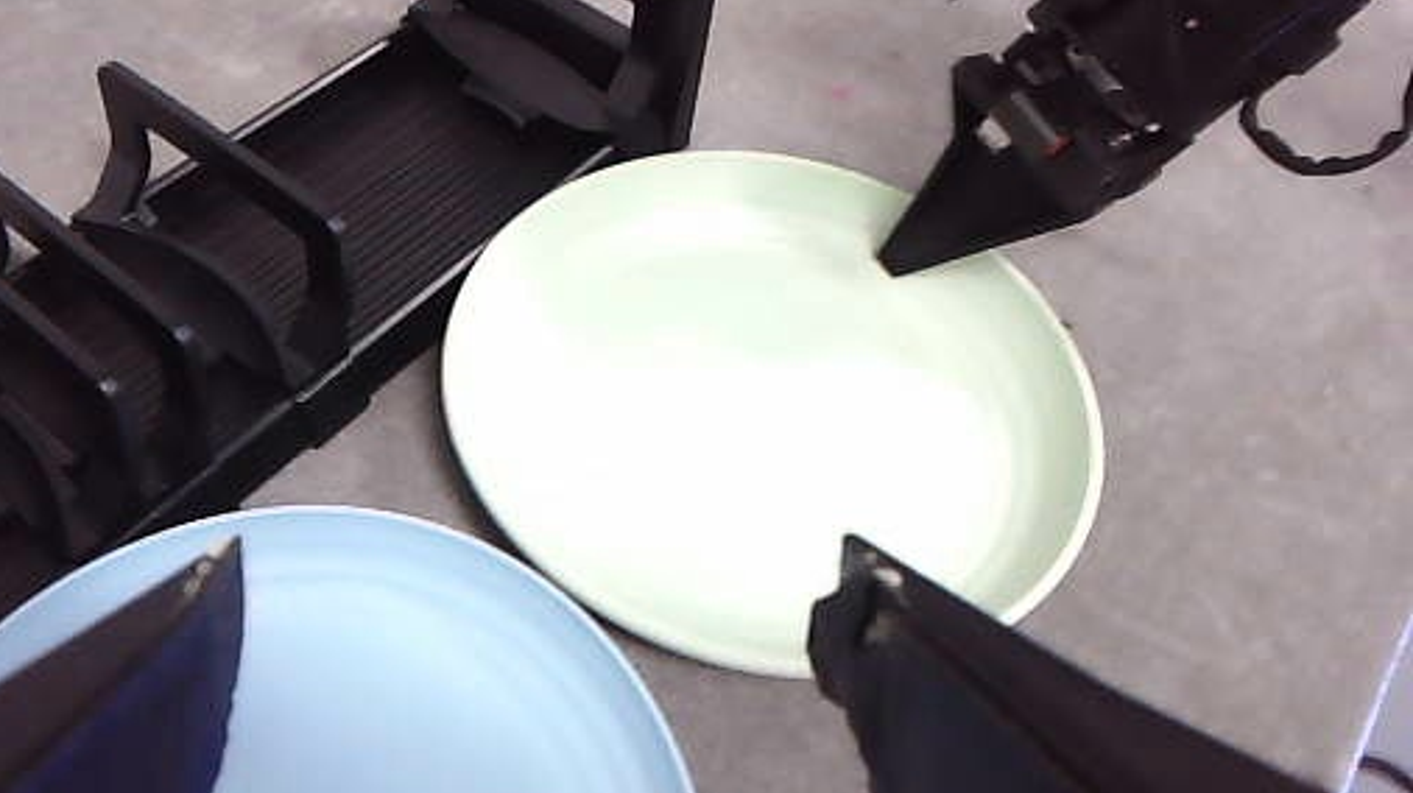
How far does the camera sit from the plate at (696,392) in millimeters? 408 millimetres
Measured side to side, is the plate at (696,392) larger than 160 millimetres? yes
